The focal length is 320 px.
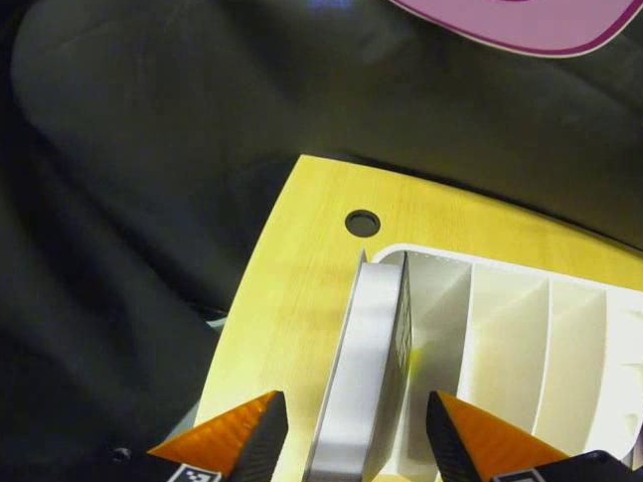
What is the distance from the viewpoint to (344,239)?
0.434m

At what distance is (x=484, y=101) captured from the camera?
0.967 feet

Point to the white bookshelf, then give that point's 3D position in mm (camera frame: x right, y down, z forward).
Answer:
(522, 347), at (187, 110, 240)

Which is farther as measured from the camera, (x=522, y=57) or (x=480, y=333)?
(x=480, y=333)

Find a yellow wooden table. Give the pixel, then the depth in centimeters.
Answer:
(293, 306), 38.0 centimeters

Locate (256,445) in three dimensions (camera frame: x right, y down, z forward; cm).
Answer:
(-2.6, 7.9, 8.8)

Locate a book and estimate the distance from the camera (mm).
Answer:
(358, 376), 132 mm

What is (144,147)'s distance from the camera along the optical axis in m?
0.359

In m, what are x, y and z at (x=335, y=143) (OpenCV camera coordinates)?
(0.016, -0.158, 0.436)

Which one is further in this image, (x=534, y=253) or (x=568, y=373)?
(x=534, y=253)

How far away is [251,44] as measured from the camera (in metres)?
0.275

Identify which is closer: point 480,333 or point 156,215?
point 480,333

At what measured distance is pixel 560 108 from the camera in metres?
0.257

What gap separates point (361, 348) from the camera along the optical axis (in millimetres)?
141

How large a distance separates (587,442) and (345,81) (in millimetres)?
504

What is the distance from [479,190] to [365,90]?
25.8 centimetres

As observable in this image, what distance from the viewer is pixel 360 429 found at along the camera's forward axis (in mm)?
114

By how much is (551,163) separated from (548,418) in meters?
0.370

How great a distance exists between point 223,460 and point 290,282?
32.5 centimetres

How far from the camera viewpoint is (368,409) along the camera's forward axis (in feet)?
0.394
